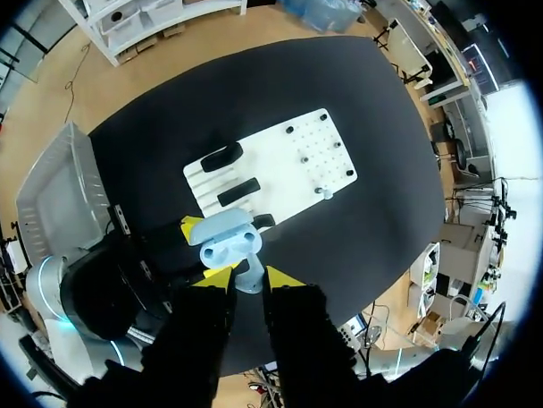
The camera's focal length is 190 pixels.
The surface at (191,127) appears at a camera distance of 0.292 meters.
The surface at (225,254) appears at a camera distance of 0.138 meters.
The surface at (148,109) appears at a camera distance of 0.271 meters.
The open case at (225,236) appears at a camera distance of 0.133 meters.
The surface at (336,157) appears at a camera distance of 0.343 meters.
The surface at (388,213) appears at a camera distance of 0.390 meters.
